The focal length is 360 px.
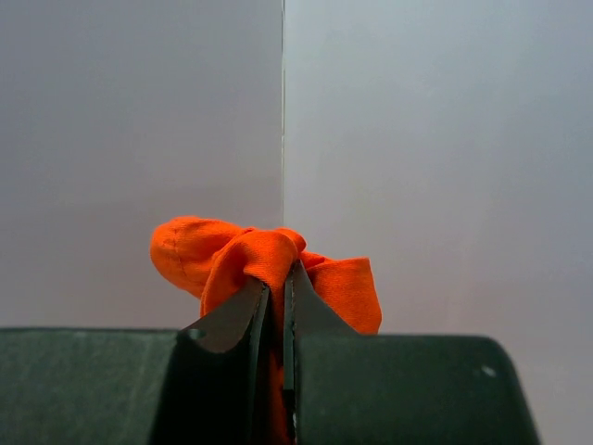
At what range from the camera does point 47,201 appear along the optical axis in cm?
33.5

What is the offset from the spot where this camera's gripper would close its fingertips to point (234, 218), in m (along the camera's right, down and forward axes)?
(-0.071, -0.029, 0.304)

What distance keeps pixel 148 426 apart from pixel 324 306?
6.7cm

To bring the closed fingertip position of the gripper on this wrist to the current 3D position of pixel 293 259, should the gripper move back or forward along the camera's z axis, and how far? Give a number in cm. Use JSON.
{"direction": "back", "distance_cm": 2.6}

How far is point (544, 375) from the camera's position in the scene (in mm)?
269

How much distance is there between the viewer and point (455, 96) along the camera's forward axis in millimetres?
292

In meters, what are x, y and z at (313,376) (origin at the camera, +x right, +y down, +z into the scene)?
(0.001, 0.013, 0.031)

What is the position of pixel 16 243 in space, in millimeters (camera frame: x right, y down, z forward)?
(-256, 14, 326)

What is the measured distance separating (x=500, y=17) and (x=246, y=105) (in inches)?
10.59

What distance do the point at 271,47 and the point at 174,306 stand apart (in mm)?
329

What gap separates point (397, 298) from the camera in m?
0.360

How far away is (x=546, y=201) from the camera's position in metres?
0.254

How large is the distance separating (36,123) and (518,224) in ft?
1.350

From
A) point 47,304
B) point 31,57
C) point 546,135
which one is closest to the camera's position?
point 546,135

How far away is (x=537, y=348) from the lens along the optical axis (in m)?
0.270

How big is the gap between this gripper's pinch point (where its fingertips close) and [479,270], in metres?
0.214

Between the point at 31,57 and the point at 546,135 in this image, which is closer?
the point at 546,135

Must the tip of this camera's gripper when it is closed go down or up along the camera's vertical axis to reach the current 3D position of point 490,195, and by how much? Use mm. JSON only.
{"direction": "up", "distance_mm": 42}

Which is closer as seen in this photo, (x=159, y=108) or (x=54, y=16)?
(x=54, y=16)

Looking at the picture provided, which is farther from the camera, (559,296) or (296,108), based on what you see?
(296,108)

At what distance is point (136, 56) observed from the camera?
35.3cm

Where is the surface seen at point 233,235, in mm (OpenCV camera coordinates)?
(-23, 3, 132)

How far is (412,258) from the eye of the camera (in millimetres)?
340

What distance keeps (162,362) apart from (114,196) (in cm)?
37.8

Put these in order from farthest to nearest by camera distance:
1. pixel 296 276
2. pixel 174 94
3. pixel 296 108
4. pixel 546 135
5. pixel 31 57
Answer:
pixel 296 108 > pixel 174 94 > pixel 31 57 > pixel 546 135 > pixel 296 276

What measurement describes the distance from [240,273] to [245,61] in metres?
0.367

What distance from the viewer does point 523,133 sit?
0.259 meters
